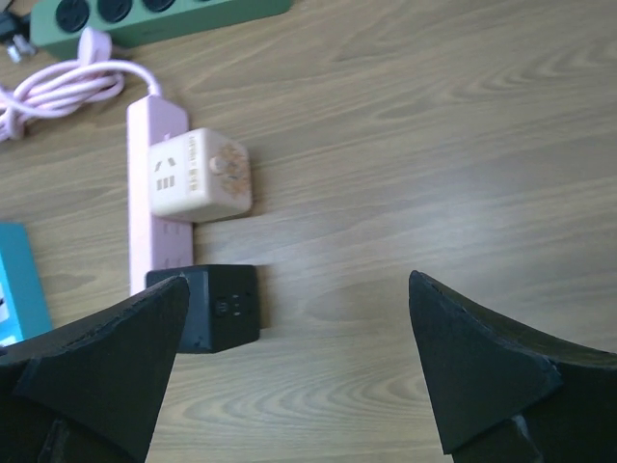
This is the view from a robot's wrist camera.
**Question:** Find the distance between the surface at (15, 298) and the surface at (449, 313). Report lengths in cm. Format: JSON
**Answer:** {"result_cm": 37.5}

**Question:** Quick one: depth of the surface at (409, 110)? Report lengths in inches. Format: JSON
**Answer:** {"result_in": 11.9}

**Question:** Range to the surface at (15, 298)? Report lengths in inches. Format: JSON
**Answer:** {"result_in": 13.0}

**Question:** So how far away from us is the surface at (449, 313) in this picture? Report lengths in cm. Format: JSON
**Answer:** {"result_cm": 10.5}

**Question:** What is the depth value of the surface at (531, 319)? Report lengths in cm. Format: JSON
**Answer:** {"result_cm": 27.0}

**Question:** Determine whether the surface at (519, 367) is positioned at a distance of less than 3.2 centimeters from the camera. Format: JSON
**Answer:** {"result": false}

